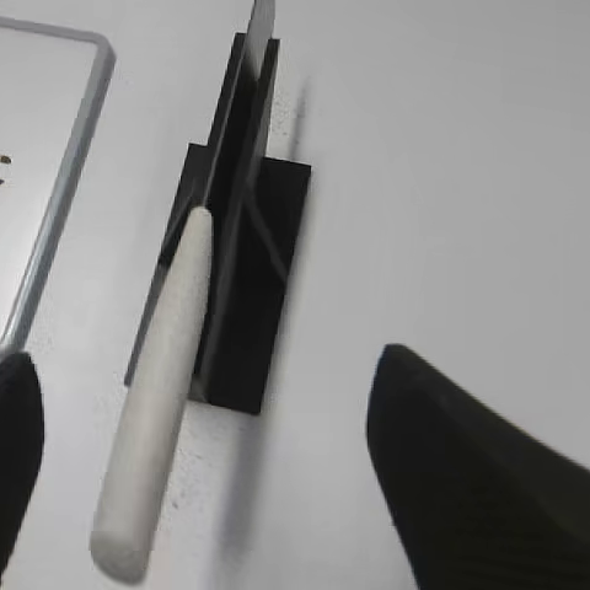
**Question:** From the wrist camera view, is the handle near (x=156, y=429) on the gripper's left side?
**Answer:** yep

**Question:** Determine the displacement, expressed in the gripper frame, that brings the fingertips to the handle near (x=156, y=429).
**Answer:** left by 1.6 centimetres, then down by 5.4 centimetres, then forward by 5.7 centimetres

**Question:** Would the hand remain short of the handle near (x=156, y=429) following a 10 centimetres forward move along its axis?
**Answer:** nope

